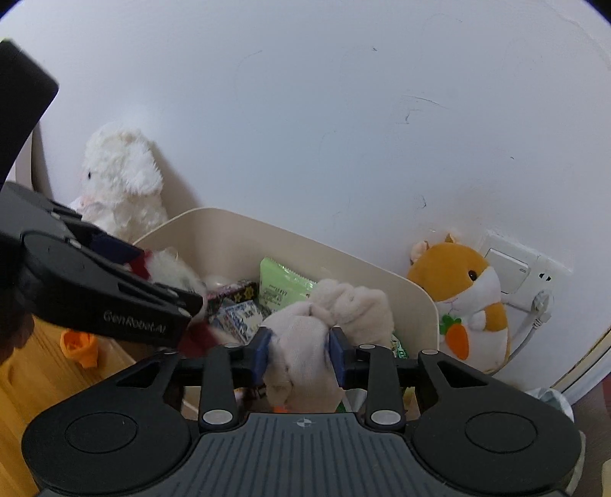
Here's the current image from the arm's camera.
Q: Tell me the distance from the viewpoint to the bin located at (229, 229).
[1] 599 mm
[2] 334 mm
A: 2
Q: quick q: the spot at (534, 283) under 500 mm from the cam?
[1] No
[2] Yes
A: 2
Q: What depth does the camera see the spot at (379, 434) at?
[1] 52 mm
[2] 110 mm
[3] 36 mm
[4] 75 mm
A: 1
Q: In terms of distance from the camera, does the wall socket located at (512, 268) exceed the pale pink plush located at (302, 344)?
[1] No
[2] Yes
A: 2
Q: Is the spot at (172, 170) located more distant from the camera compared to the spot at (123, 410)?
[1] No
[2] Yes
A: 2
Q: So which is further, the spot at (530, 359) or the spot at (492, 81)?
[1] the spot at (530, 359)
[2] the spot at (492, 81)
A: 1
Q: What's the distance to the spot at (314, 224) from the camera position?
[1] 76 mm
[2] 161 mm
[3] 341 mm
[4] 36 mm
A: 3
